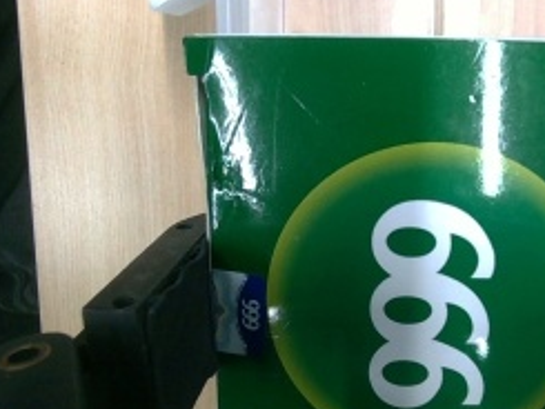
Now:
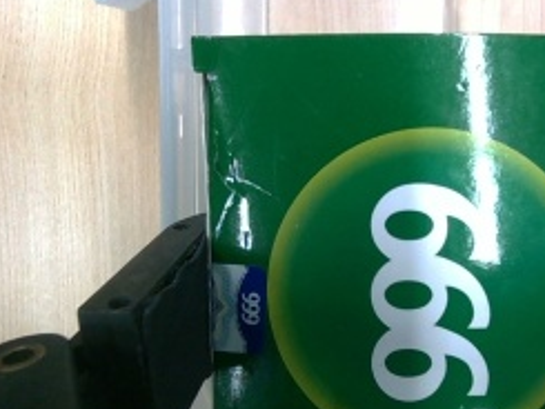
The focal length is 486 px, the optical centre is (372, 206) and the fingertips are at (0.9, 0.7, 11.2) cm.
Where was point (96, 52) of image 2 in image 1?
[138, 43]
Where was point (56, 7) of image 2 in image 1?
[104, 3]
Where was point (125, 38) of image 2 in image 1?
[162, 31]
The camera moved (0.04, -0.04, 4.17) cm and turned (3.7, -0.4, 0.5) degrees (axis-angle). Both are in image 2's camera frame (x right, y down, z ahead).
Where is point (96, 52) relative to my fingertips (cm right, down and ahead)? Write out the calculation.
Same point in image 1: (138, 43)
Lens distortion: small
Without the rotation = (138, 43) rotated by (-3.7, 0.4, -0.5) degrees = (145, 80)
Disparity in x = 145 - 96 = 49 px
Pixels from centre = 145 - 372 = -227 px
Depth = (focal length × move right - pixels from centre × move ahead) / disparity = (486 × 0.04 - (-227) × 4.17) / 49 = (19.44 - (-946.59)) / 49 = 966.03 / 49 = 19.7 cm
Right of the camera = (x - centre x) × depth / focal length = (96 - 372) × 19.7 / 486 = -11.2 cm
Down from the camera = (y - centre y) × depth / focal length = (52 - 206) × 19.7 / 486 = -6.2 cm
From the fingertips = (right, down, depth) - fingertips = (-11.2, -6.2, 19.7) - (0.9, 0.7, 11.2) = (-12.1, -6.9, 8.5) cm
Is that point where the fingertips would close? no
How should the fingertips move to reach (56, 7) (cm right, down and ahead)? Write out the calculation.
Same point in image 1: (104, 3)
Lens distortion: small
Without the rotation = (104, 3) rotated by (-3.7, 0.4, -0.5) degrees = (113, 42)
Disparity in x = 113 - 56 = 57 px
Pixels from centre = 113 - 372 = -259 px
Depth = (focal length × move right - pixels from centre × move ahead) / disparity = (486 × 0.04 - (-259) × 4.17) / 57 = (19.44 - (-1080.03)) / 57 = 1099.47 / 57 = 19.3 cm
Right of the camera ≈ -12.7 cm
Down from the camera ≈ -8.0 cm
From the fingertips = (right, down, depth) - fingertips = (-12.7, -8.0, 19.3) - (0.9, 0.7, 11.2) = (-13.6, -8.7, 8.1) cm
Is that point where the fingertips would close? no
